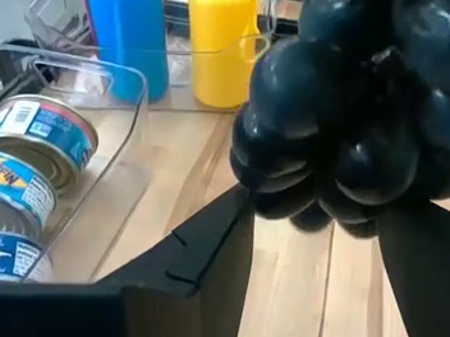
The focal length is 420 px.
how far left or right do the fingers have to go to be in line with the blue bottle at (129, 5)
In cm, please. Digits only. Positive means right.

-15.8

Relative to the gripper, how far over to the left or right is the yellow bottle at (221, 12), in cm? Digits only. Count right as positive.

-6.8

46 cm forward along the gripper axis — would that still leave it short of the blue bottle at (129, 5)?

no

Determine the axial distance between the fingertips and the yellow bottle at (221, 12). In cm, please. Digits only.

32.4

